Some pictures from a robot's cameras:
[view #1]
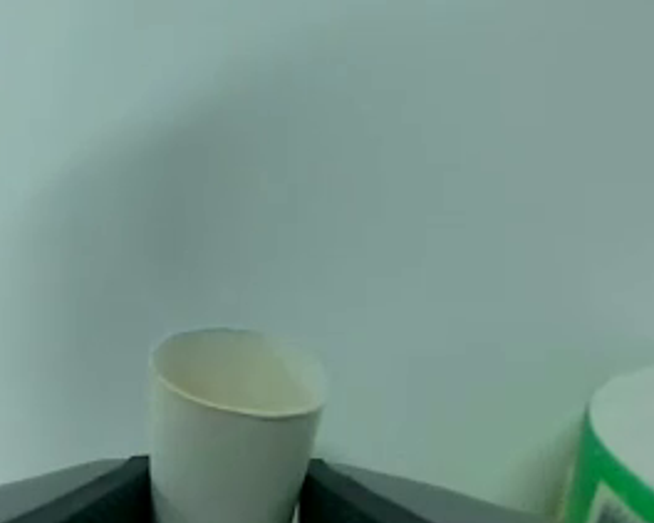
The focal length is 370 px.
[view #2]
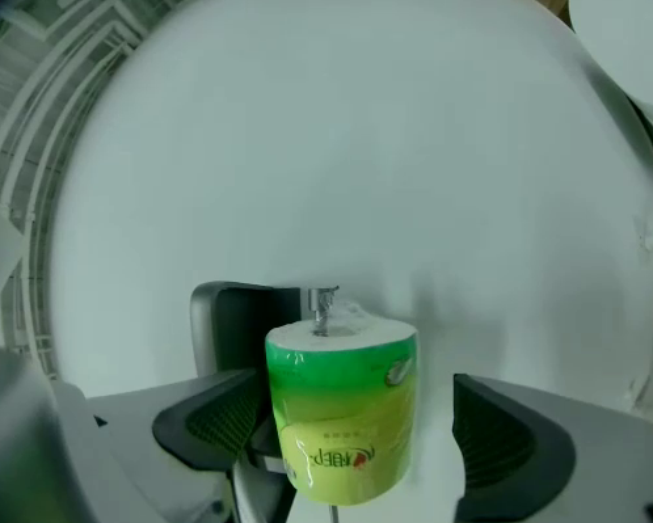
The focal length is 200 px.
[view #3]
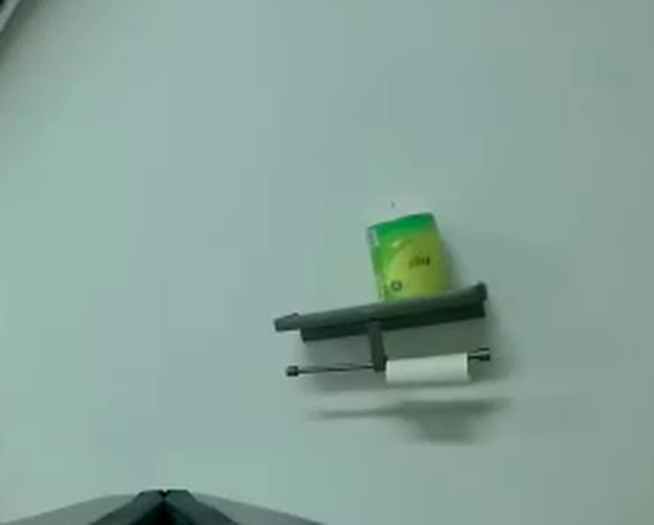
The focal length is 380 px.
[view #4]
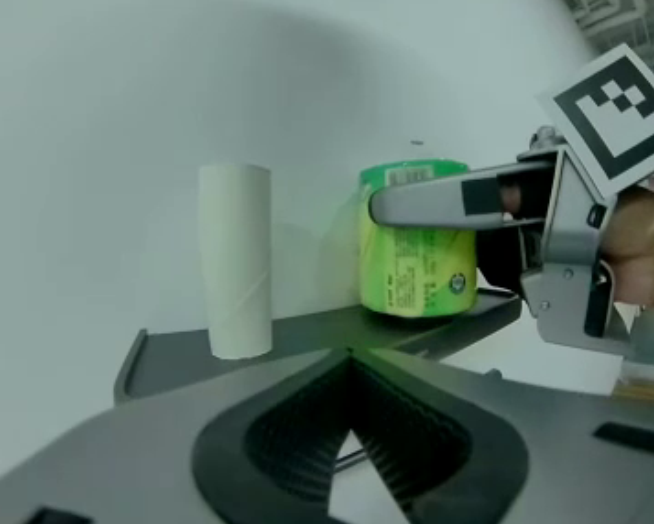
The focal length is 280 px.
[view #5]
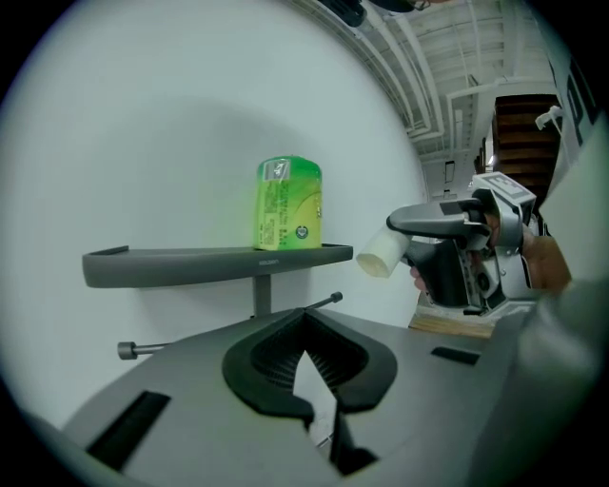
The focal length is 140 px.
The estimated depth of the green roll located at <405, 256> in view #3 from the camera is 51.0 cm.
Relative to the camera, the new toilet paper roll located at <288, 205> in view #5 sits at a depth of 14.3 cm.
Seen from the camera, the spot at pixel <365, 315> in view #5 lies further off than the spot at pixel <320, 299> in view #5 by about 13.8 cm.
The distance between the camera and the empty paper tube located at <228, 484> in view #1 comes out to 7.8 cm.
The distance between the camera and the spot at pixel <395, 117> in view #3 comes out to 60.4 cm.
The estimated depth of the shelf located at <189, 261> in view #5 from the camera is 8.4 cm.
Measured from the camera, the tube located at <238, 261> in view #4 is 13.9 cm away.
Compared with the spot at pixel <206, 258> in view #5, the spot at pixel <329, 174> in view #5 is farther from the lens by 21.4 cm.
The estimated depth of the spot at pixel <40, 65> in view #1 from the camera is 23.4 cm.
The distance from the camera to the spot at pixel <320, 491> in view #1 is 9.0 cm.
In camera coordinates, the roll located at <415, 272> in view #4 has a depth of 17.2 cm.
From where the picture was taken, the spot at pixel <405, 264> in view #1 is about 13.0 cm away.
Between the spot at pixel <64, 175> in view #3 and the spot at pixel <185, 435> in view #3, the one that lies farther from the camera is the spot at pixel <64, 175> in view #3.
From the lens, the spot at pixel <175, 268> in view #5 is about 7.8 cm away.
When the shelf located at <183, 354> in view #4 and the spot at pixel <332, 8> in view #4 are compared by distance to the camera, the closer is the shelf located at <183, 354> in view #4.
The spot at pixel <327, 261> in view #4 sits 22.6 cm from the camera.
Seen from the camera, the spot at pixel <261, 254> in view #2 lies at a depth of 21.5 cm.
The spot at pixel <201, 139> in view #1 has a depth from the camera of 16.3 cm.
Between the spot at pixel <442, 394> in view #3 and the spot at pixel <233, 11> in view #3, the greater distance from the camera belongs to the spot at pixel <233, 11> in view #3.
